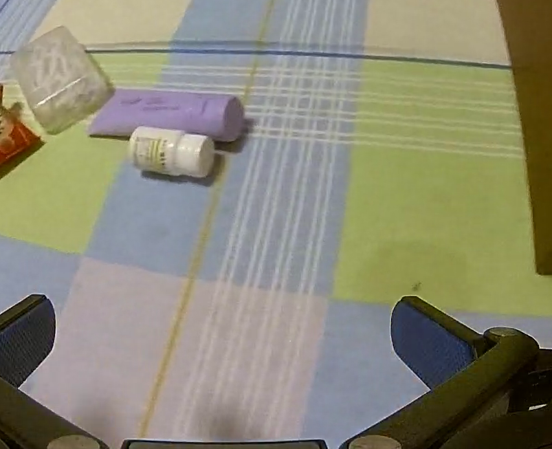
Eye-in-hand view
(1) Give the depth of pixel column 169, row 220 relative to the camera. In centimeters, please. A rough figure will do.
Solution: Seen from the camera, pixel column 169, row 220 lies at a depth of 29cm.
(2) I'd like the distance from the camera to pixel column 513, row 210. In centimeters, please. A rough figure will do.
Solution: Looking through the camera, pixel column 513, row 210 is about 27cm away.
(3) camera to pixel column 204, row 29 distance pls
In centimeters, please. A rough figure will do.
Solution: Seen from the camera, pixel column 204, row 29 lies at a depth of 37cm.
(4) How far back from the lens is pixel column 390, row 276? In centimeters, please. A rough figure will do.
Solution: The camera sees pixel column 390, row 276 at a depth of 26cm.
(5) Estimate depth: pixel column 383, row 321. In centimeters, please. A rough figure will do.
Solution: The camera depth at pixel column 383, row 321 is 25cm.
